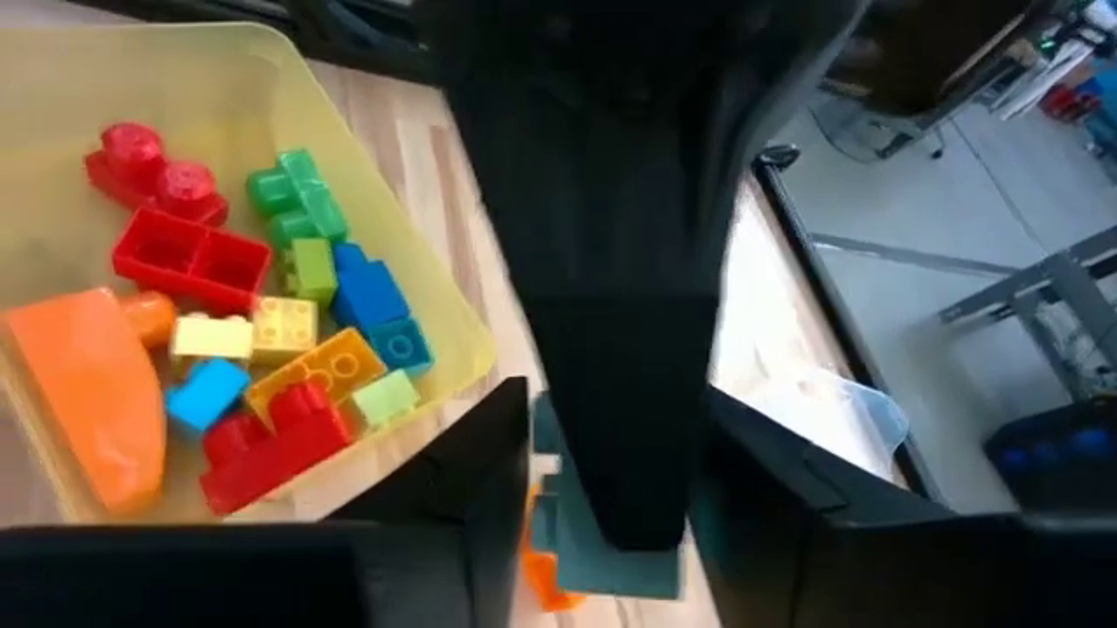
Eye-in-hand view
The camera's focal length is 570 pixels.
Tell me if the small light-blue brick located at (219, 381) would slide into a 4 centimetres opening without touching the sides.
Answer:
Yes
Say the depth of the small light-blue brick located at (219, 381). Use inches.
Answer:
About 10.3 inches
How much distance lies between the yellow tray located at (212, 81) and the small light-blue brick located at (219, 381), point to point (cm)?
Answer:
About 21.0 centimetres
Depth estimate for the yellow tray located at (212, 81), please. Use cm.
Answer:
About 35.6 centimetres
